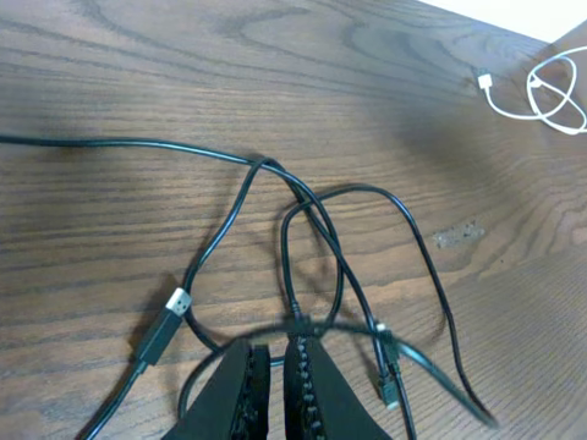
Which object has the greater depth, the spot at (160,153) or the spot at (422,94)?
The spot at (422,94).

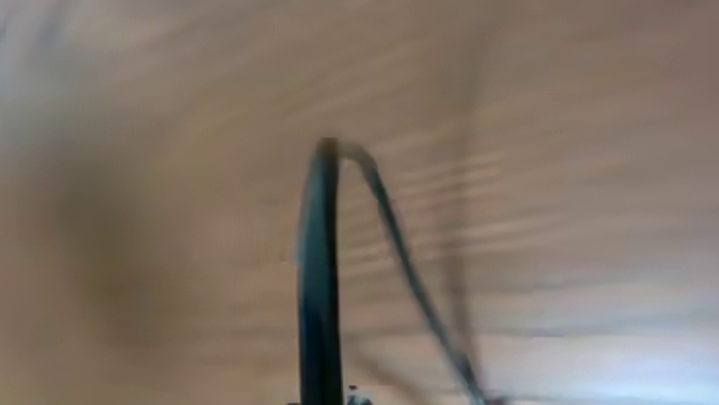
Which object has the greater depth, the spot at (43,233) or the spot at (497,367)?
The spot at (43,233).

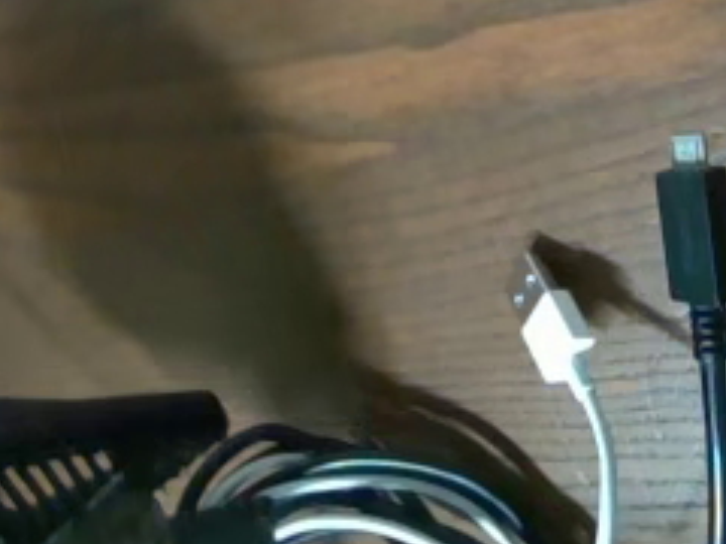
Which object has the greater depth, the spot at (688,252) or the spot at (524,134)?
The spot at (524,134).

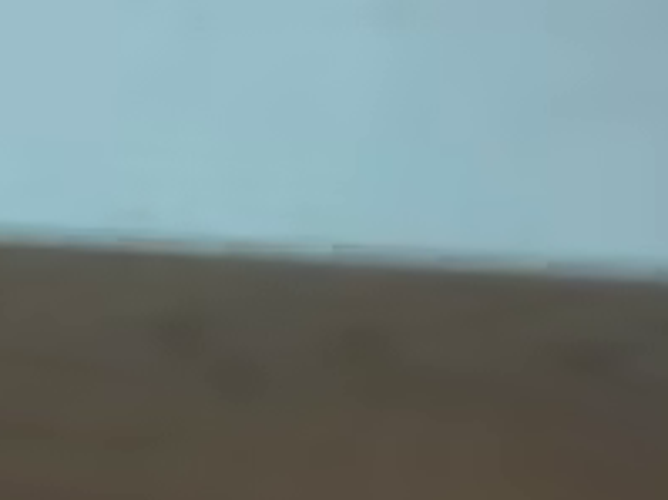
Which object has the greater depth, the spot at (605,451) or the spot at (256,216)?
The spot at (256,216).

